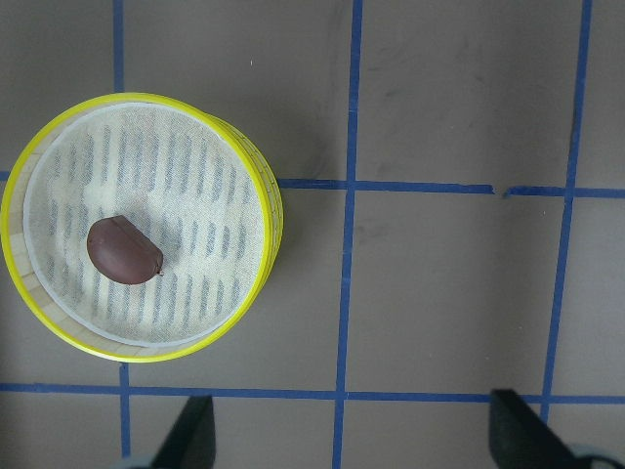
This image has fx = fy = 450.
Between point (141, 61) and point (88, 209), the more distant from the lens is point (141, 61).
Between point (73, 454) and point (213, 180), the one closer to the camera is point (213, 180).
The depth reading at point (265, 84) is 46.4 cm.
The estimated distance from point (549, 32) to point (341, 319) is 37.1 cm.
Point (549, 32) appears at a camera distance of 46.1 cm.
